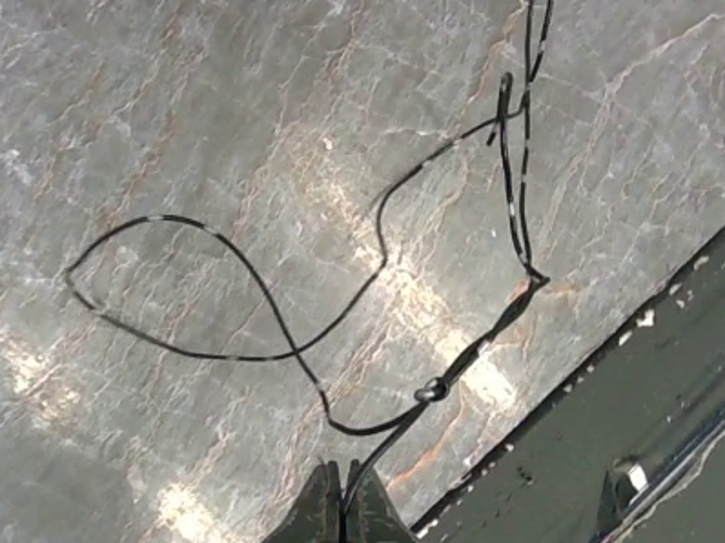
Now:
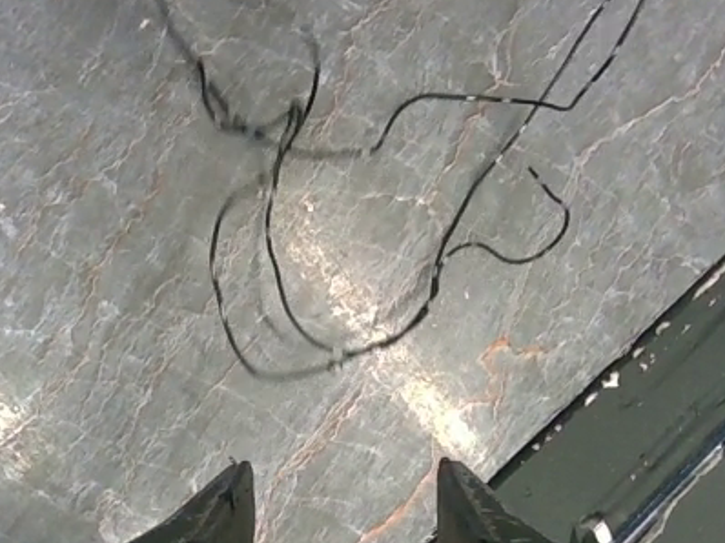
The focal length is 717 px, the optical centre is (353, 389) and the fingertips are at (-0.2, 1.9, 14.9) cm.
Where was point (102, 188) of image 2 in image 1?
[116, 131]
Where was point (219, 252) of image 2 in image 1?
[237, 194]
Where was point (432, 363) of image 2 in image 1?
[459, 304]
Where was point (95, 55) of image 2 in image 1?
out of view
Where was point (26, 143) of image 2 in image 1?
[37, 86]
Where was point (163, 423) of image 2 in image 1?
[186, 370]
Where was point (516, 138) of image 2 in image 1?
[543, 65]
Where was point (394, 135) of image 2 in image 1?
[414, 66]
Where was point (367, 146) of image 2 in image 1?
[386, 78]
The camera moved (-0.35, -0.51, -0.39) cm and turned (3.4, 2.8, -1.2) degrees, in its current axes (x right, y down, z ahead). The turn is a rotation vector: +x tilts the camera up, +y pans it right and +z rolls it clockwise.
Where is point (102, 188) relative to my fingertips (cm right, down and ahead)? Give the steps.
In image 1: (116, 131)
Lens distortion: small, but the parallax is too slight for a reliable depth
Depth by eye ≈ 21.7 cm
Right of the camera = (x - centre x) * depth / focal length = (102 - 353) * 21.7 / 717 = -7.6 cm
Down from the camera = (y - centre y) * depth / focal length = (188 - 389) * 21.7 / 717 = -6.1 cm
From the fingertips = (right, down, depth) - fingertips = (-7.6, -6.1, 21.7) - (-0.2, 1.9, 14.9) = (-7.4, -8.0, 6.8) cm
Between the fingers? no
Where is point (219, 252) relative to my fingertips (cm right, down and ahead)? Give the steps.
In image 1: (237, 194)
Lens distortion: small, but the parallax is too slight for a reliable depth
Depth by eye ≈ 23.1 cm
Right of the camera = (x - centre x) * depth / focal length = (219 - 353) * 23.1 / 717 = -4.3 cm
Down from the camera = (y - centre y) * depth / focal length = (252 - 389) * 23.1 / 717 = -4.4 cm
From the fingertips = (right, down, depth) - fingertips = (-4.3, -4.4, 23.1) - (-0.2, 1.9, 14.9) = (-4.1, -6.3, 8.2) cm
Between the fingers? no
